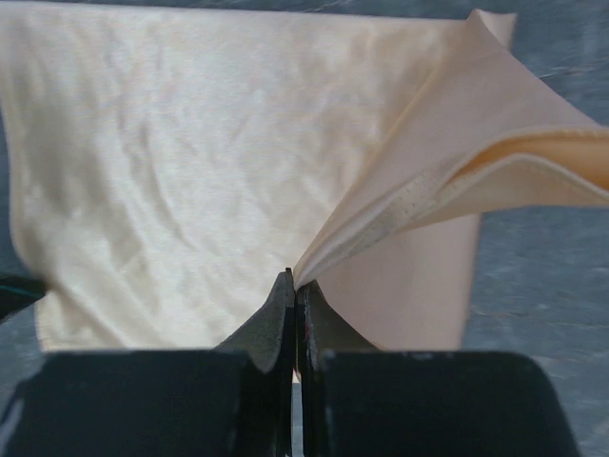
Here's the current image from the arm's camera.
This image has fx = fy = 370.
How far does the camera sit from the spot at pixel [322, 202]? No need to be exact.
Looking through the camera, the spot at pixel [322, 202] is about 240 mm away.
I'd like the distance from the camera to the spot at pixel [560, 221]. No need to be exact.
Relative to the camera, the spot at pixel [560, 221] sits at a depth of 232 mm.
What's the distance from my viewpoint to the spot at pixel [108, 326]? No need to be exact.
The depth of the spot at pixel [108, 326] is 273 mm.
